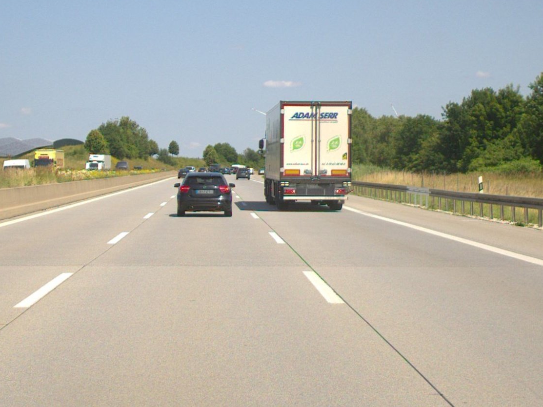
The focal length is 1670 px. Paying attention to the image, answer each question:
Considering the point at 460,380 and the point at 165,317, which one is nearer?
the point at 460,380

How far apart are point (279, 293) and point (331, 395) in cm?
929

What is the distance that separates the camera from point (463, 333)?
1580 cm

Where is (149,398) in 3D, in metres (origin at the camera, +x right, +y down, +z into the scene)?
(-0.82, 1.30, 11.25)

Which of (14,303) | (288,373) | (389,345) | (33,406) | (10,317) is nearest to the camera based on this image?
(33,406)

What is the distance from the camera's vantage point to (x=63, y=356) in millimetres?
13732

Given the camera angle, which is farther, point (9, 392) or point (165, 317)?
point (165, 317)

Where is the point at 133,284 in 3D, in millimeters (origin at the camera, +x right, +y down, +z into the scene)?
(-1830, 1069, 22157)

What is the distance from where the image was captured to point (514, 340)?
15.2m

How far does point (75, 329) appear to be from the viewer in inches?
630

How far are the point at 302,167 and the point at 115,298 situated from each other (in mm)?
39812

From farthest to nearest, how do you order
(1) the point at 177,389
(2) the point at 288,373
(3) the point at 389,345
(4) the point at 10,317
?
(4) the point at 10,317
(3) the point at 389,345
(2) the point at 288,373
(1) the point at 177,389

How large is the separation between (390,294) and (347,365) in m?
7.26

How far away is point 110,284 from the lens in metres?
22.1

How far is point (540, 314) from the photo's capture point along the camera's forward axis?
58.6 feet

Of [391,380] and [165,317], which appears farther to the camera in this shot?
[165,317]

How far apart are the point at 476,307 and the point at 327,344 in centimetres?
446

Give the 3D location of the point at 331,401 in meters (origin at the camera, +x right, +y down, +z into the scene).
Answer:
(0.40, 1.31, 11.14)

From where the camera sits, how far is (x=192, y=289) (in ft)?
69.5

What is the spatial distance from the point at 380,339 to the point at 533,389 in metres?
3.36

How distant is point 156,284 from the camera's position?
2219cm

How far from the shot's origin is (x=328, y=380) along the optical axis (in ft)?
40.2

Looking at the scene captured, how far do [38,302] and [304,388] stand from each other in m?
7.59
